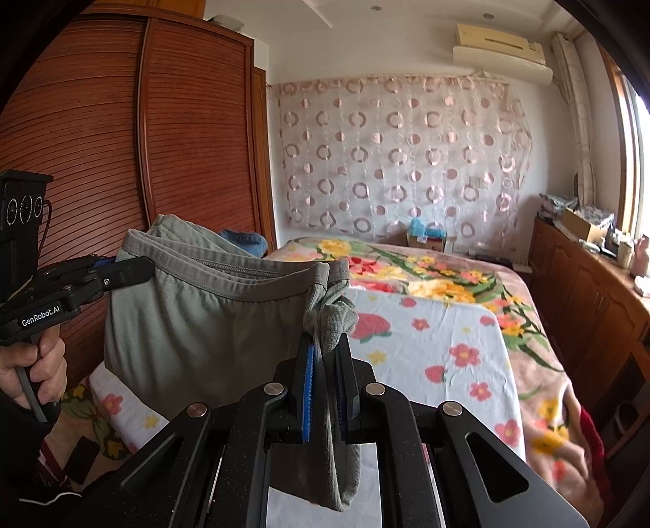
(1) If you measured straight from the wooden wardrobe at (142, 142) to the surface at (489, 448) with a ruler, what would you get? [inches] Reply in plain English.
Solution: Going straight from the wooden wardrobe at (142, 142) to the surface at (489, 448) covers 45.1 in.
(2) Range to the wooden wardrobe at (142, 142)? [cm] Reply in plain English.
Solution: From where the picture was taken, the wooden wardrobe at (142, 142) is about 73.3 cm away.
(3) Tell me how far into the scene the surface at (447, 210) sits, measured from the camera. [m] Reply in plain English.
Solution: The depth of the surface at (447, 210) is 1.620 m.
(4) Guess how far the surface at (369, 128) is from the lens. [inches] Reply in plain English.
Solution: The range from the camera to the surface at (369, 128) is 61.4 in.
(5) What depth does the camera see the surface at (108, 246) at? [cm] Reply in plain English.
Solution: The range from the camera to the surface at (108, 246) is 71.2 cm.
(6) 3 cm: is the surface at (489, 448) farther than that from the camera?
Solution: Yep
